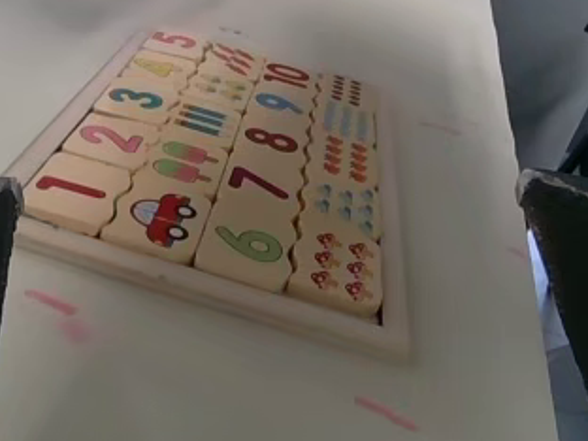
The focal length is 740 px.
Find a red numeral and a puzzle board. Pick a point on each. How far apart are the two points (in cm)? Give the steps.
Red numeral: pixel (93, 132), depth ≈ 27.1 cm
Puzzle board: pixel (213, 174), depth ≈ 26.5 cm
Offset across the image ≈ 4.6 cm
Depth offset = 27.1 − 26.5 = 0.6 cm
Total distance = √(offset across the image² + depth offset²) = √(4.6² + 0.6²) = 4.6 cm
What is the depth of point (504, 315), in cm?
23.9
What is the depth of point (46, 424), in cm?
16.0
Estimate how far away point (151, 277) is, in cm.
21.0
